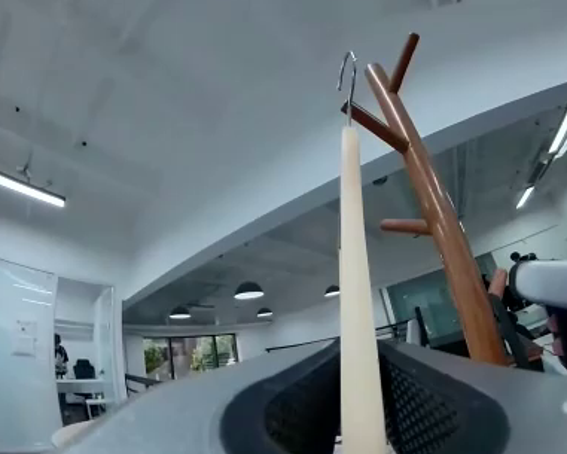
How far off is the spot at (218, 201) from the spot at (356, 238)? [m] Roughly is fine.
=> Around 2.1 m, point to point.
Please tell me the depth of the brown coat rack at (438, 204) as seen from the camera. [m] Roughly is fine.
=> 0.2 m or so.
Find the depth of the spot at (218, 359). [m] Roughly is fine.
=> I'd estimate 6.1 m.
